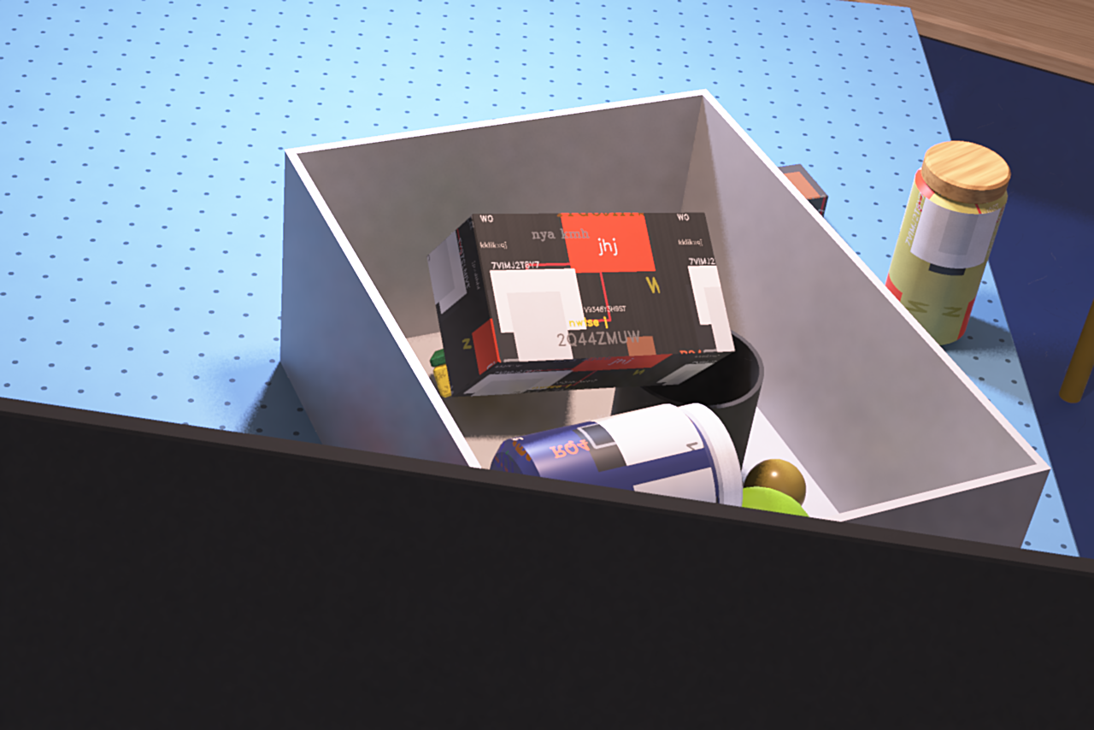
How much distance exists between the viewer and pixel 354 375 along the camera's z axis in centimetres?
111.4

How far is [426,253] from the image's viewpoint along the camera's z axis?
1.26 meters

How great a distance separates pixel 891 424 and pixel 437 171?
1.100 feet

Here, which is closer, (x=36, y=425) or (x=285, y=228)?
(x=36, y=425)

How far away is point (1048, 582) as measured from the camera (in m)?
0.55

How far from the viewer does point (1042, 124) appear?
2.88 meters

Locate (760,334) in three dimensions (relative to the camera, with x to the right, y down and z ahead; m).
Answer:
(0.144, -0.020, 1.259)

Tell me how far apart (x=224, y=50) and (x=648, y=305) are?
648mm

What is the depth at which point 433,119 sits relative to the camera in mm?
1528

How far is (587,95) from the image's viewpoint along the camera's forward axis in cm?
158.4

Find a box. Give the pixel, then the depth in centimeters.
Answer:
(577, 302), 104.9 centimeters

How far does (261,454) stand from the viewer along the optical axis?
1.805ft

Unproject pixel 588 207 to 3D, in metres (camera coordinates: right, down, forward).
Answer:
(0.029, -0.109, 1.292)

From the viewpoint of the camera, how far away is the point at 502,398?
1259 mm

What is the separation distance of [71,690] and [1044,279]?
2.11 metres

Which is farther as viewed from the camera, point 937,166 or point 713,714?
point 937,166

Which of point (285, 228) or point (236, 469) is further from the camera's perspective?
point (285, 228)

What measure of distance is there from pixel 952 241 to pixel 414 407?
0.46 meters
